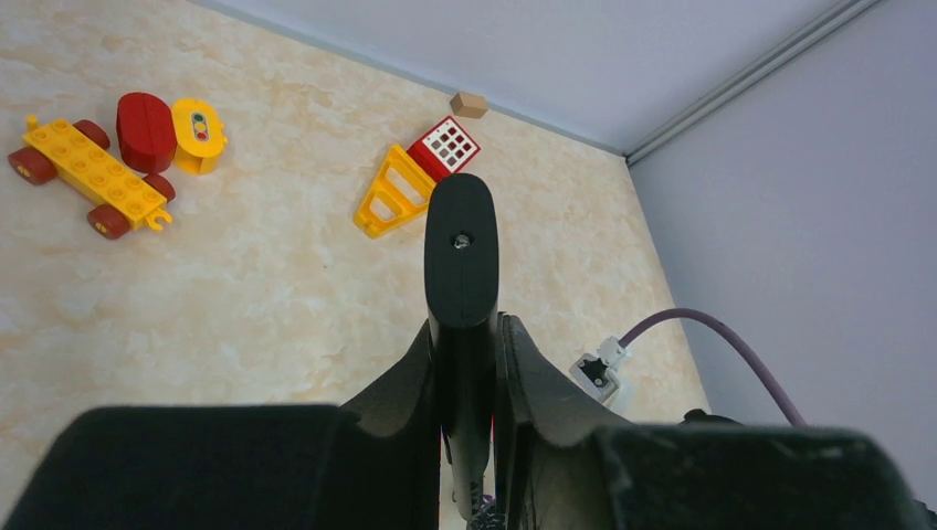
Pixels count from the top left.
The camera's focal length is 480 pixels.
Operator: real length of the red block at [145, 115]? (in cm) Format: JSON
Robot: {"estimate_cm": 7.1}
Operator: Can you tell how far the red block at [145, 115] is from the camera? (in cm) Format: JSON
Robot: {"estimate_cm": 40.8}
